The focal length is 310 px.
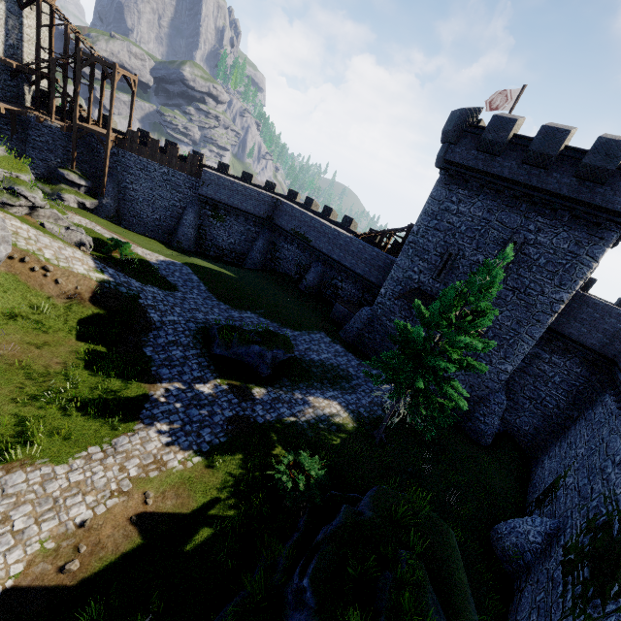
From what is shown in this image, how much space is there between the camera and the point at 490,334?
19094 mm

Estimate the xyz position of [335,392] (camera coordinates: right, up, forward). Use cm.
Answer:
(146, -482, 1827)

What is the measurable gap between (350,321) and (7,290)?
65.6 ft

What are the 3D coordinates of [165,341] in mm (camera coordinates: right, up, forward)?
(-7555, -1592, 16172)

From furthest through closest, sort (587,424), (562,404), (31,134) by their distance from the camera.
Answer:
(31,134), (562,404), (587,424)

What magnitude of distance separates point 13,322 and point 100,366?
378 cm

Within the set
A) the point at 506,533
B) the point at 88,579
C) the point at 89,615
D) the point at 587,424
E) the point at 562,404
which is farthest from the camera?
the point at 562,404

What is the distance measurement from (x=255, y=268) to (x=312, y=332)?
49.1 feet

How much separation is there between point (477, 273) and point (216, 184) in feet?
94.8

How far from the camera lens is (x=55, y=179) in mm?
30672

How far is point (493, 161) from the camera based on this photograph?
17.8 metres

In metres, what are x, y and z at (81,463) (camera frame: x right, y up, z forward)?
(-7.36, -4.90, 9.96)

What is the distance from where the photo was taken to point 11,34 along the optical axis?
2819 cm

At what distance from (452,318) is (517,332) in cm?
854

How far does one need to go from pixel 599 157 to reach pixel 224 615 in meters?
22.7

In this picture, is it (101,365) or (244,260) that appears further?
(244,260)

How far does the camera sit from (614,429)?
532 inches

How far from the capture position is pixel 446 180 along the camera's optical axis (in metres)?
19.8

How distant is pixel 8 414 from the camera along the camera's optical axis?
10289 mm

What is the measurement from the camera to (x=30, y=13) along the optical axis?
2930 cm

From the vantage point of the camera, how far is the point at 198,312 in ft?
64.1

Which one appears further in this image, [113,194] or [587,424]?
[113,194]
